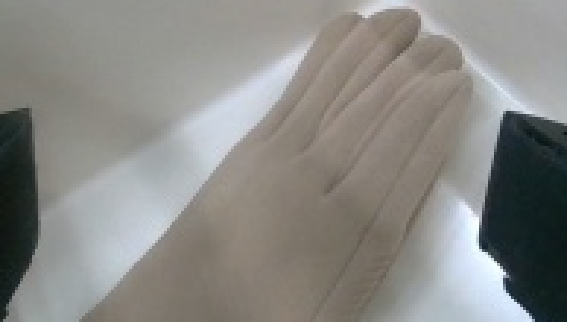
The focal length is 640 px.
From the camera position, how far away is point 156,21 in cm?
25.9

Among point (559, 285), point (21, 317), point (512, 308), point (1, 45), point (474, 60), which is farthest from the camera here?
point (474, 60)

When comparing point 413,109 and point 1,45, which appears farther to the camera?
point 413,109

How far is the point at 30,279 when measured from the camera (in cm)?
28.3

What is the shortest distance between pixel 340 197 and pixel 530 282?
0.156 metres

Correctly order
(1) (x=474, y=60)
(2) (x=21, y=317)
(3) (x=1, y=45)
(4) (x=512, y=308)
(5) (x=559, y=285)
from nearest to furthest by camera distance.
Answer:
(5) (x=559, y=285) < (3) (x=1, y=45) < (4) (x=512, y=308) < (2) (x=21, y=317) < (1) (x=474, y=60)

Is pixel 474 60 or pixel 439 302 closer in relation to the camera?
pixel 439 302

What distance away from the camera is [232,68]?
1.000ft

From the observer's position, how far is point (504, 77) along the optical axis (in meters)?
0.291

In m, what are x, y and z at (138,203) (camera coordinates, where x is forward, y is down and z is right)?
(0.294, 0.020, -0.068)

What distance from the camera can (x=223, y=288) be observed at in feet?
0.811

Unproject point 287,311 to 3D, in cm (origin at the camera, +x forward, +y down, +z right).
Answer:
(24.0, 5.5, 0.1)

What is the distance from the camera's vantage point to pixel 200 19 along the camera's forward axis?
271 millimetres

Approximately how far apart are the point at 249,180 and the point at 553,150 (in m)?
0.180

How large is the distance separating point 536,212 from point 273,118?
0.633ft

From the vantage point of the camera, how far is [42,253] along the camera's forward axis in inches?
11.38

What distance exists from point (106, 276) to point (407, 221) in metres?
0.131

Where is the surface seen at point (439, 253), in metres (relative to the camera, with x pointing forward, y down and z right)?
(0.262, 0.036, 0.060)

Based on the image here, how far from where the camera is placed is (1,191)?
0.077 metres

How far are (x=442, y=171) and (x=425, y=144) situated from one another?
32 millimetres

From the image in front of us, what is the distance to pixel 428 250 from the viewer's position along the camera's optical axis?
0.263 m

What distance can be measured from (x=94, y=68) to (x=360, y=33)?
0.384ft

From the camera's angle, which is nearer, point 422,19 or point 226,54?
point 226,54
